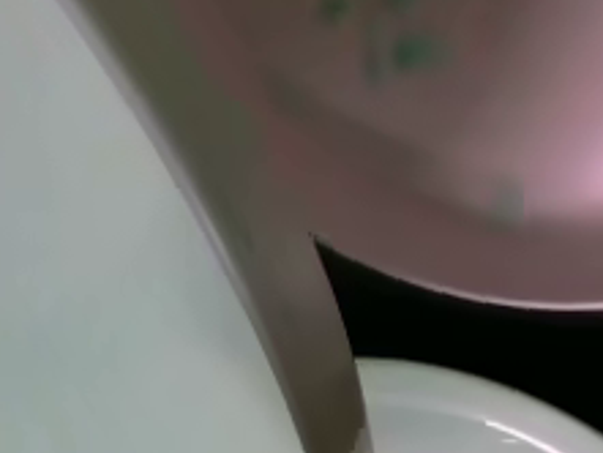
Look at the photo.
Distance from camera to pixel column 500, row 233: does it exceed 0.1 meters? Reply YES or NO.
YES.

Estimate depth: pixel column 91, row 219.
11.6 centimeters.

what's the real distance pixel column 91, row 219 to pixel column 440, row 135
9.5 centimeters.

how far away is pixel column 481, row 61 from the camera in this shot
18.2 centimeters.

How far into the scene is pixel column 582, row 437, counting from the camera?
17.9 centimeters.

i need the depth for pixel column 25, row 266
12.3 centimeters.

